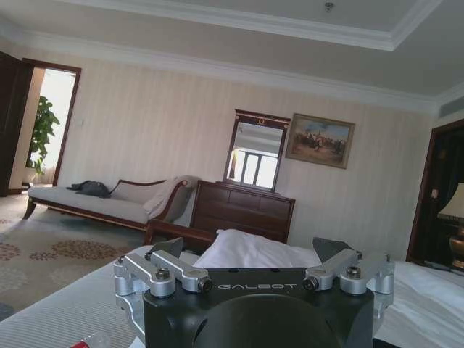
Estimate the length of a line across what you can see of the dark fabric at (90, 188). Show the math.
True span ≈ 47.9 cm
Opposite edges: (71, 185), (109, 191)
Span in pixels = √((109 - 71)² + (191 - 185)²) = 38 px
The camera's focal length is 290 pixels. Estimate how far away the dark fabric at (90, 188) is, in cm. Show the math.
Depth = focal length × true span / span in pixels = 290 × 47.9 / 38 = 365.6 cm
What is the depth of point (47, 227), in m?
3.131
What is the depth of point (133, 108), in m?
3.897
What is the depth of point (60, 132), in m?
4.397
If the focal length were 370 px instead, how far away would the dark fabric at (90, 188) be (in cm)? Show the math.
Depth = focal length × true span / span in pixels = 370 × 47.9 / 38 = 466.4 cm
